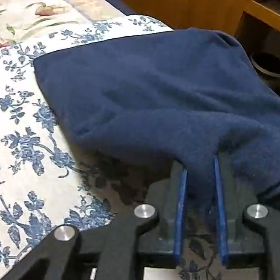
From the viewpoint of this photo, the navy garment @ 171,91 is 25.3cm away.
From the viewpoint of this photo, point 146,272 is 18.8cm away.
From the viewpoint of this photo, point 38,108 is 28.1cm away.
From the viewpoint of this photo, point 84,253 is 7.3cm away.
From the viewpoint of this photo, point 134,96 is 24.7cm away.
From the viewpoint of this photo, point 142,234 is 7.7cm away.
